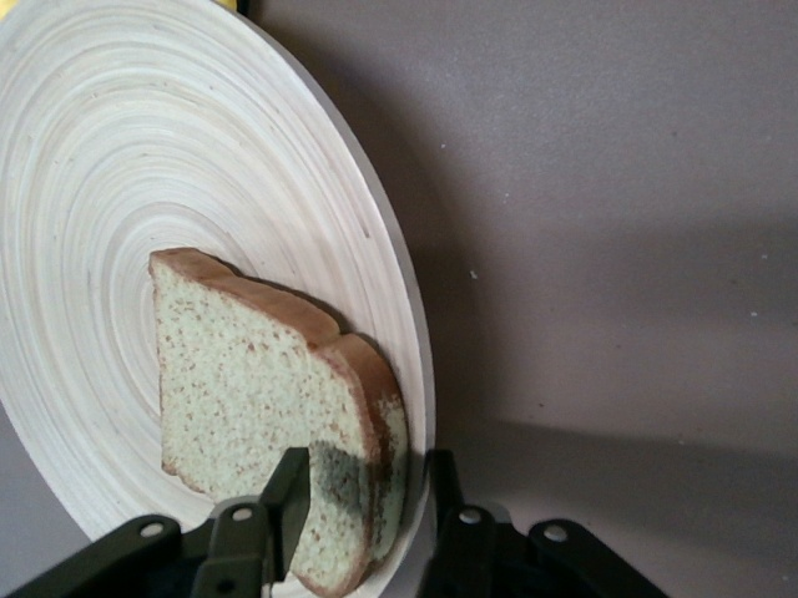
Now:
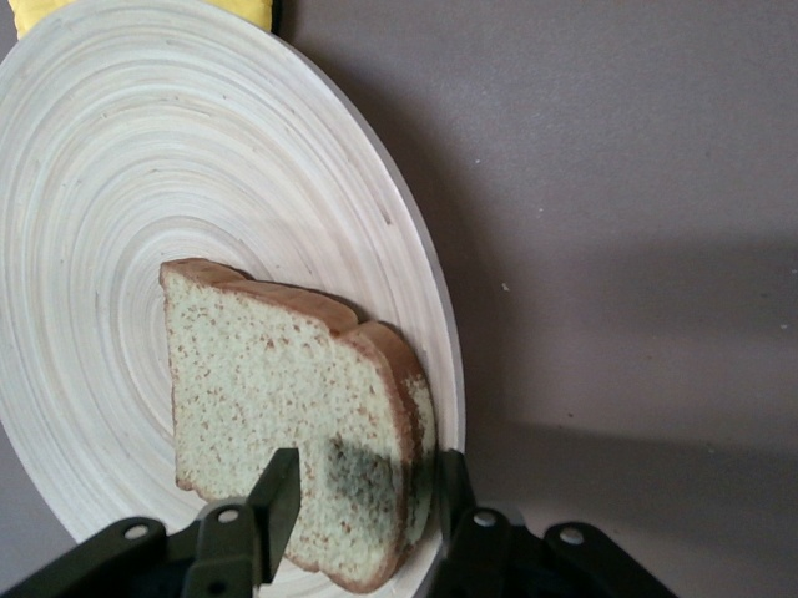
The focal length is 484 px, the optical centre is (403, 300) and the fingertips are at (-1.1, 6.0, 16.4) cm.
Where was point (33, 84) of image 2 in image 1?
[22, 58]
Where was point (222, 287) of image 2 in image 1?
[208, 284]
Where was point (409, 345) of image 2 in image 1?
[385, 360]
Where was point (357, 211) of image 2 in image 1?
[337, 218]
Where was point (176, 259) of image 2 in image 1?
[165, 248]
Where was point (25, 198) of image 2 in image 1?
[18, 173]
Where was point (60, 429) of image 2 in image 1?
[53, 400]
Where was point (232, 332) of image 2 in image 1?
[216, 329]
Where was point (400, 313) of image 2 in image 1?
[377, 326]
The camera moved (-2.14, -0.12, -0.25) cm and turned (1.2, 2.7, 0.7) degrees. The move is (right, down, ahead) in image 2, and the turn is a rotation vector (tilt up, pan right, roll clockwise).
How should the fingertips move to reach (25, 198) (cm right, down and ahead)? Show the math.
Match in image 1: (18, 173)
Lens distortion: small
Corrected for the turn = (18, 173) rotated by (-1.2, -2.7, -0.7) degrees = (-20, 184)
Parallax in x = -20 − 25 = -45 px
Pixels from centre = -20 − 403 = -423 px
Depth = (focal length × move right − pixels from centre × move ahead) / parallax = (484 × (-2.14) − (-423) × (-0.25)) / (-45) = (-1035.76 − 105.75) / (-45) = -1141.51 / (-45) = 25.4 cm
Right of the camera ≈ -20.0 cm
Down from the camera ≈ -5.5 cm
From the fingertips = (right, down, depth) − fingertips = (-20.0, -5.5, 25.4) − (-1.1, 6.0, 16.4) = (-18.9, -11.5, 9.0) cm
Would closing now pinch that exact spot? no
